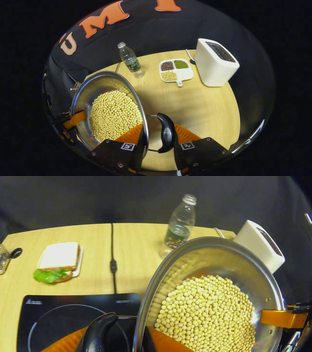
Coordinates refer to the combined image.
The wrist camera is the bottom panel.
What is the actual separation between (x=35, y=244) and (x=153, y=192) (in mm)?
445

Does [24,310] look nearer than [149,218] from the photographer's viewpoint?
Yes

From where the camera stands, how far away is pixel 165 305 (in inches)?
6.61

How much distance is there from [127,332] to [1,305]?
1.023ft

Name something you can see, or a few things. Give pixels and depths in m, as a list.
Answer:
- white plate (77, 270): 0.280 m

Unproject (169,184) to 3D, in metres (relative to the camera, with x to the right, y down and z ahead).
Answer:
(0.068, -0.301, 0.407)

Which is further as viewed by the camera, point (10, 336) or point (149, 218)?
point (149, 218)

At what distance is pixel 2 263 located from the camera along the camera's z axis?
21.0 centimetres

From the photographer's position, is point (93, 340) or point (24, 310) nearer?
point (93, 340)

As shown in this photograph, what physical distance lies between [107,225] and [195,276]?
37.1 cm

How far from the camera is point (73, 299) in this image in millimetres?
203

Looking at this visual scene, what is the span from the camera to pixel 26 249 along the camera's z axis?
0.971ft

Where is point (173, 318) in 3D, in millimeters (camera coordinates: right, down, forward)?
(25, 74, 160)

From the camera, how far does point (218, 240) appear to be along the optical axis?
0.17 metres

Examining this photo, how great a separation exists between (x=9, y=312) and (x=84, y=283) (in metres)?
0.20

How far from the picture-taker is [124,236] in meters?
0.42

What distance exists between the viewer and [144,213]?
1.621 feet

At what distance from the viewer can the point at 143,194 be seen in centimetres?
42.9
